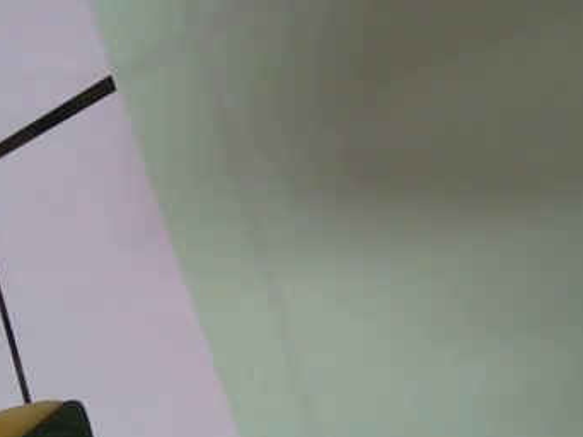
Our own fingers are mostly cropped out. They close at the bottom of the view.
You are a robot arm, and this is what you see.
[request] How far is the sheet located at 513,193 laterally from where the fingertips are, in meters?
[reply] 0.019 m to the right
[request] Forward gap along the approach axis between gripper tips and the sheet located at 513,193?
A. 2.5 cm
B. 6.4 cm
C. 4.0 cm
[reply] A
